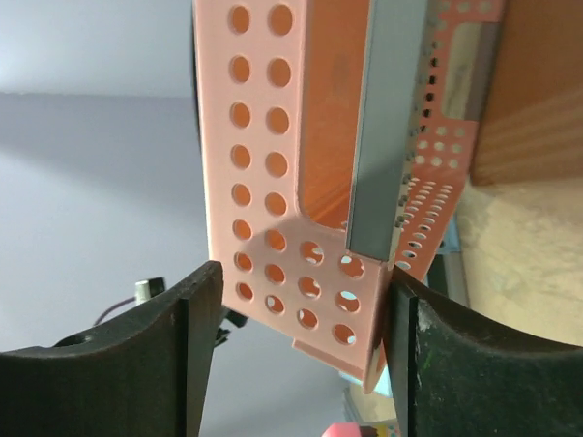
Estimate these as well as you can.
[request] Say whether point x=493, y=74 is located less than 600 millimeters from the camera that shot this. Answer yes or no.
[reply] Yes
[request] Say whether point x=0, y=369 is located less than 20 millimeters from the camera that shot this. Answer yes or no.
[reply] No
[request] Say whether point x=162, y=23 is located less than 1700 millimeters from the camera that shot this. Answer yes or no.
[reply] Yes
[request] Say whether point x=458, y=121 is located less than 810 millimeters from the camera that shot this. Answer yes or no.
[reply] Yes
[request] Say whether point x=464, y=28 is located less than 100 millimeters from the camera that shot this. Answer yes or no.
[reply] No
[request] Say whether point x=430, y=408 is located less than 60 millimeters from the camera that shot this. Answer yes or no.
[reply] No
